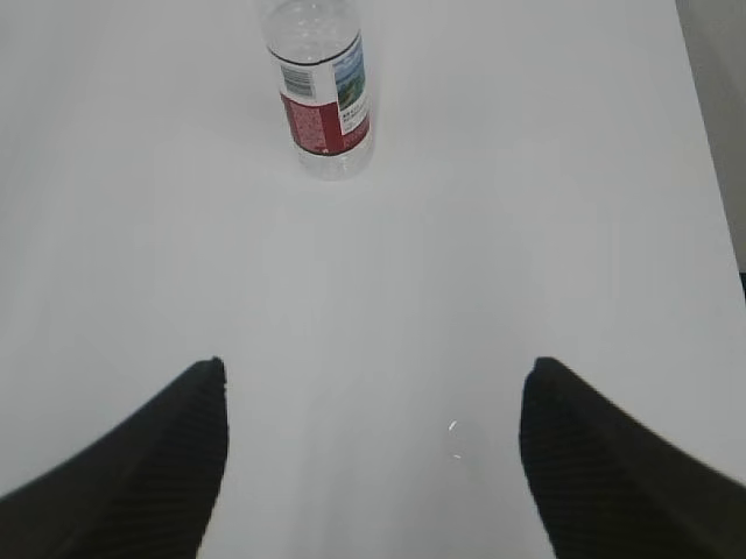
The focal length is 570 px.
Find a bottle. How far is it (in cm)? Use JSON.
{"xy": [311, 35], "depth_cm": 34.3}
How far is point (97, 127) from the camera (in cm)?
49.7
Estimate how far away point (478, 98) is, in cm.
49.3
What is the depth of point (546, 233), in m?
0.426
